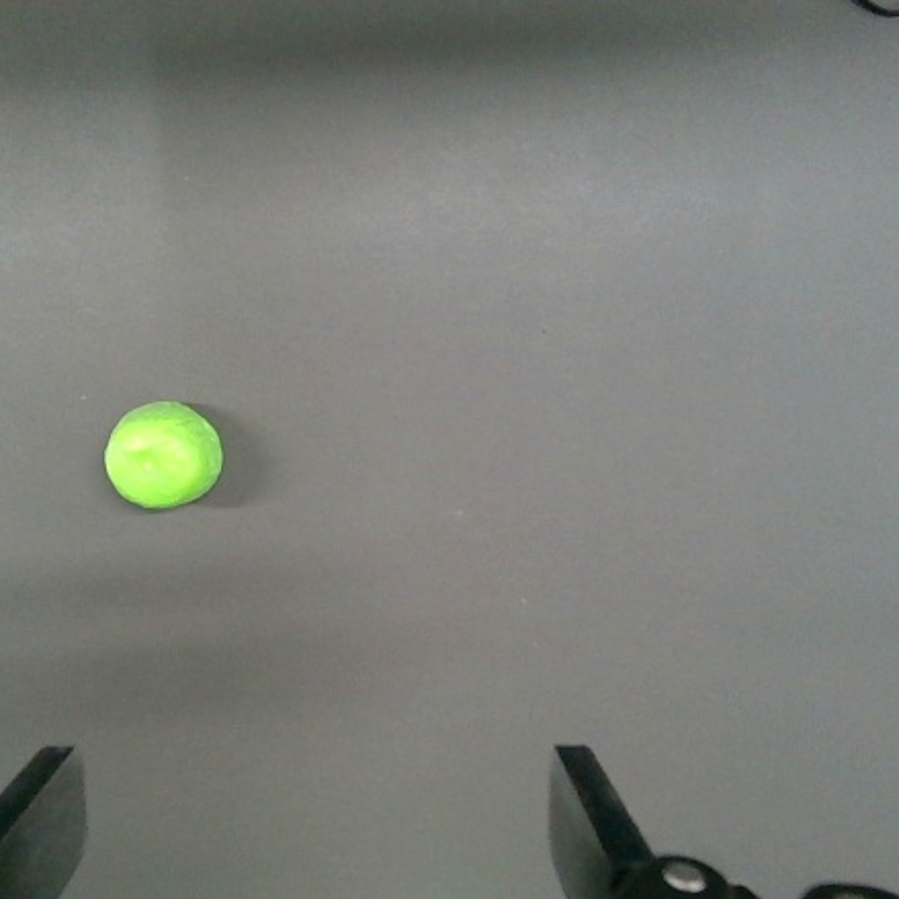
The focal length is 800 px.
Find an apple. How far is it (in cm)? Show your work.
Position in the image: (166, 457)
Endpoints: (103, 455), (222, 455)
Apparent size = 222 - 103 = 119 px
Physical size ≈ 8.0 cm
Distance = focal length * physical size / apparent size = 800 * 8.0 / 119 = 53.8 cm
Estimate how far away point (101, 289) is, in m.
0.566
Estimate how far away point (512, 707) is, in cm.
63.0
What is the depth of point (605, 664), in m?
0.622
